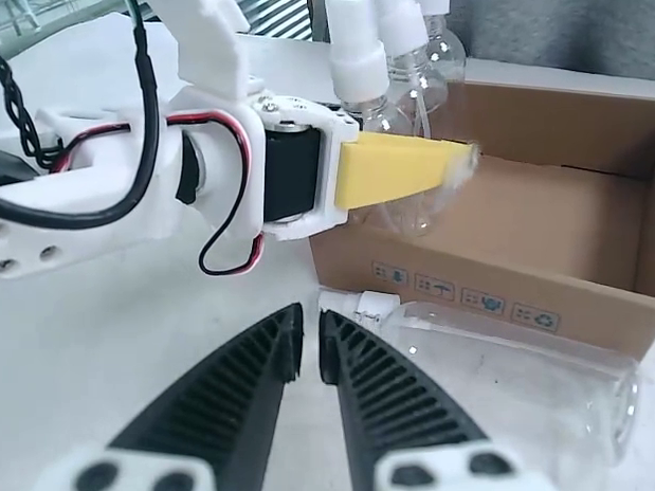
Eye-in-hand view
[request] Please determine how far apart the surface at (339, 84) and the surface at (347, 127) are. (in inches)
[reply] 1.5 in
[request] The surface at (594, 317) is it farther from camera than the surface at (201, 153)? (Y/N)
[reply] Y
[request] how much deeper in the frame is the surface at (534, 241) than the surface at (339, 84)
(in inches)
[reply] 3.8 in
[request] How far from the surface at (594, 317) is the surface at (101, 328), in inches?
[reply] 11.0 in
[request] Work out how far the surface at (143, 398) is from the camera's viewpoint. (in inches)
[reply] 10.6 in
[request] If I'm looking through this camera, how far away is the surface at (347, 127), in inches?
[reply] 7.8 in
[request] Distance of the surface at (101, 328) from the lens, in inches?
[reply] 11.8 in
